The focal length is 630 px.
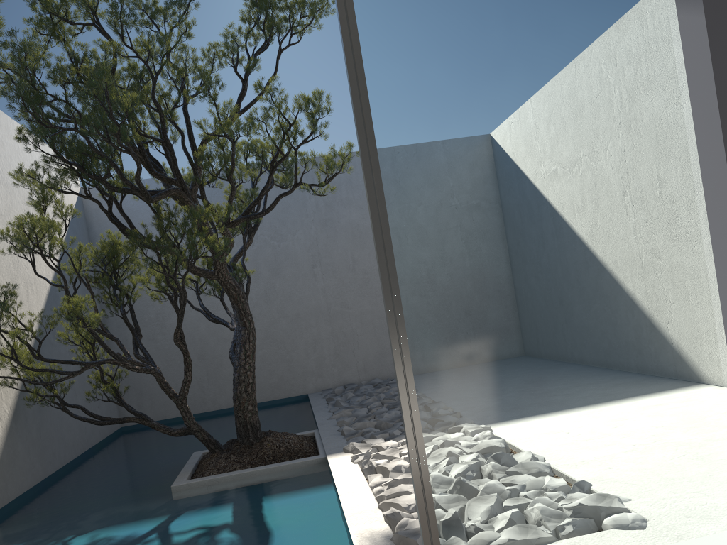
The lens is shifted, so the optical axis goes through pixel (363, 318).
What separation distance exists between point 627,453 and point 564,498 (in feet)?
0.69

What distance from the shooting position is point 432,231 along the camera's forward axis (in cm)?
160

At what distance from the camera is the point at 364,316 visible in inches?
295

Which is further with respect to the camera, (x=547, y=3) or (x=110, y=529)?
(x=110, y=529)

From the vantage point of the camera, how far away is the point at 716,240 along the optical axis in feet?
5.45

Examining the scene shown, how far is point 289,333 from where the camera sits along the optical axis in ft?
24.2

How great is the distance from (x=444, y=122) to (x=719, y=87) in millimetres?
691

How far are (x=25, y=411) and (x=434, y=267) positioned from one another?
13.9 feet

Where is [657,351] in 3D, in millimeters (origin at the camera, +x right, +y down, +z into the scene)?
(786, 90, 1681)

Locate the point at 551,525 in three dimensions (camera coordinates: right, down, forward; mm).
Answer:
(494, 544, 1645)

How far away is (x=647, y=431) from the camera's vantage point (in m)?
1.68

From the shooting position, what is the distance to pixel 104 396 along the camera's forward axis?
22.0 ft

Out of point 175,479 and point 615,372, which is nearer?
point 615,372

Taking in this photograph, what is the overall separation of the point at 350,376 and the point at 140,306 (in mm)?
2549

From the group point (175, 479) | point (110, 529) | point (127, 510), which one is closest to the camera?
point (110, 529)

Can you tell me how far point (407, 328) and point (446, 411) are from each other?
0.24m

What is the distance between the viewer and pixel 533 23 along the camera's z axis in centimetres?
164

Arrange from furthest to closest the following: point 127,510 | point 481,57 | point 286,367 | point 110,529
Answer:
1. point 286,367
2. point 127,510
3. point 110,529
4. point 481,57

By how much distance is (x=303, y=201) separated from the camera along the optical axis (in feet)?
24.3

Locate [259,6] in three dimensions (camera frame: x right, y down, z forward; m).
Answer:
(-0.62, -1.87, 3.75)

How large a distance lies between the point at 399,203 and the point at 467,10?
531 mm

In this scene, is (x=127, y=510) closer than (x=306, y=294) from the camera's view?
Yes

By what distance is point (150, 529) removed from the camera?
3289 millimetres
